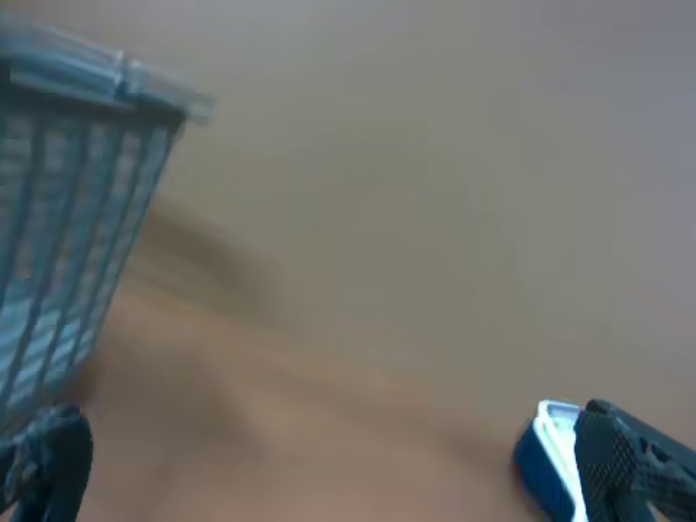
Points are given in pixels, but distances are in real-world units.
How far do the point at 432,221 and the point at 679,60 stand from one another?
34.1cm

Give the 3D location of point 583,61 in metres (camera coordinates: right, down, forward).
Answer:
(0.280, -0.237, 0.562)

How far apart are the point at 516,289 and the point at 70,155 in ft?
1.779

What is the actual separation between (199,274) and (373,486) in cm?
35.2

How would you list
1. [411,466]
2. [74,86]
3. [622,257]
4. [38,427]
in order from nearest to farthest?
[38,427] < [74,86] < [411,466] < [622,257]

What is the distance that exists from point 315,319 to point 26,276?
41.4 centimetres

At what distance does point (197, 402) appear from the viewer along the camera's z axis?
487mm

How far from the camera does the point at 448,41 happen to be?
561mm

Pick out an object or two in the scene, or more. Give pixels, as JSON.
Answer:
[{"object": "grey mesh basket", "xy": [2, 248]}]

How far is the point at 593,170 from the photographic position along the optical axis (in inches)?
23.25

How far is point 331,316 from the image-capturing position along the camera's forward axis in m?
0.645

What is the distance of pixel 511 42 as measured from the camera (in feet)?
1.837

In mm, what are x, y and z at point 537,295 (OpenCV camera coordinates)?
(251, 45, 629)

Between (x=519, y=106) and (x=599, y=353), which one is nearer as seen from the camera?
(x=519, y=106)

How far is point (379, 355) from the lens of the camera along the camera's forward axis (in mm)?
656

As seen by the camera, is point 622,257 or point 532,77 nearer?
point 532,77

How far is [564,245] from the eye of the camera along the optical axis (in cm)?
61.3

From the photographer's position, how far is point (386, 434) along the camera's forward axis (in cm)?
56.7
